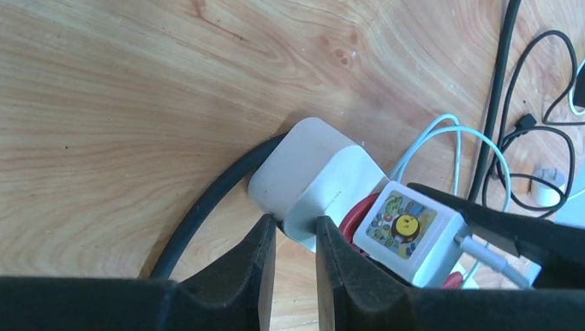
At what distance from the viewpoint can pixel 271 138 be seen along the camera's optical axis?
6.36 inches

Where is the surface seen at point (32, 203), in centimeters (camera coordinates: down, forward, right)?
(1.2, 11.0, -7.8)

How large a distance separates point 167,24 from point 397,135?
5.97 inches

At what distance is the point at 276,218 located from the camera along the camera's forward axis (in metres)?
0.14

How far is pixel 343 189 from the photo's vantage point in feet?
0.48

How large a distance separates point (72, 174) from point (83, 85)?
0.03m

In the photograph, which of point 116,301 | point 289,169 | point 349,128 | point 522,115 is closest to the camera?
point 116,301

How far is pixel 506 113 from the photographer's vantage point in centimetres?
30.8

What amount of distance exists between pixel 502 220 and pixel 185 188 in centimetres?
12.1

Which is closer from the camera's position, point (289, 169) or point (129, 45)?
point (129, 45)

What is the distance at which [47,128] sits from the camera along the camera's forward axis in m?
0.11

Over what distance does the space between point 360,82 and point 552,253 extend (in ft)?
0.36

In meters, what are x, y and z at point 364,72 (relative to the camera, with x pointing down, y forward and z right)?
(-0.047, 0.185, 0.036)

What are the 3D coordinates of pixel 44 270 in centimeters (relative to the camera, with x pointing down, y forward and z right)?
(3.4, 12.0, -8.1)

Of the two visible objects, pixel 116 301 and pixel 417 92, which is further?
pixel 417 92

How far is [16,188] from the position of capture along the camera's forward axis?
0.349 ft

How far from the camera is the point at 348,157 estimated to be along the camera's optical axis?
0.14 meters

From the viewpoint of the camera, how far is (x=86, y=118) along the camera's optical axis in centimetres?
11.2

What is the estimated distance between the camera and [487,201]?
0.38 meters

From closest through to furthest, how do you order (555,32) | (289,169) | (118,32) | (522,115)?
(118,32), (289,169), (555,32), (522,115)

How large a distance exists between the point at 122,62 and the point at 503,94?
0.997 feet

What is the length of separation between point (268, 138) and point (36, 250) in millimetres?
92
